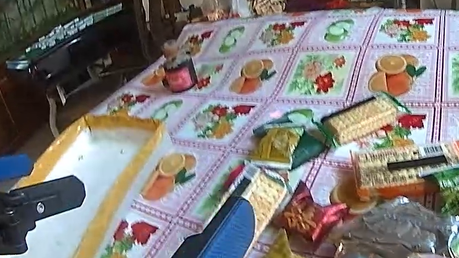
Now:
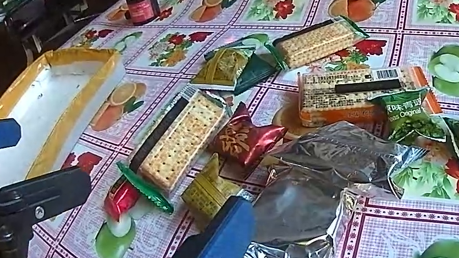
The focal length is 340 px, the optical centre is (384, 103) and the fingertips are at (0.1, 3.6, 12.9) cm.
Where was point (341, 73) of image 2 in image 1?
[390, 150]
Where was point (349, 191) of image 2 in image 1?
out of view
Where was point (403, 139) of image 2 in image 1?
[454, 211]
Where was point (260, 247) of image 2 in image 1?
out of view
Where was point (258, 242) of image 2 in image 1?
out of view
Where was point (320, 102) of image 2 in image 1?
[375, 179]
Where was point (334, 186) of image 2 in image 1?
[399, 257]
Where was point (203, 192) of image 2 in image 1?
out of view
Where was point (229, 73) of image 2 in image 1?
[284, 152]
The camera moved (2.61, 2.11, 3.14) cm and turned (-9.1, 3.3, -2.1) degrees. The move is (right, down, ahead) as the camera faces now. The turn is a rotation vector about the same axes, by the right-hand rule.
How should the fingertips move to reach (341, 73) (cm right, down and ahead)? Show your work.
Match in image 1: (390, 150)
Lens distortion: small
Without the rotation = (390, 150) rotated by (9.1, -3.3, 2.1) degrees = (370, 96)
Shift in x = 370 - 341 = 29 px
Pixels from centre = 370 - 384 = -14 px
Depth = (focal length * move right - pixels from centre * move ahead) / shift = (340 * 2.61 - (-14) * 3.14) / 29 = (887.4 - (-43.96)) / 29 = 931.36 / 29 = 32.1 cm
Right of the camera = (x - centre x) * depth / focal length = (341 - 384) * 32.1 / 340 = -4.1 cm
Down from the camera = (y - centre y) * depth / focal length = (73 - 103) * 32.1 / 340 = -2.8 cm
Offset = (right, down, depth) - fingertips = (-4.1, -2.8, 32.1) - (0.1, 3.6, 12.9) = (-4.2, -6.4, 19.2) cm
Is that point where the fingertips would close? no
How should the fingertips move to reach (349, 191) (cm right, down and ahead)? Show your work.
Match in image 1: out of view, so can't triangulate
Estimated depth: about 20.5 cm
Right of the camera: about -2.2 cm
Down from the camera: about 5.5 cm
Offset = (right, down, depth) - fingertips = (-2.2, 5.5, 20.5) - (0.1, 3.6, 12.9) = (-2.3, 1.9, 7.6) cm
Is that point where the fingertips would close? no
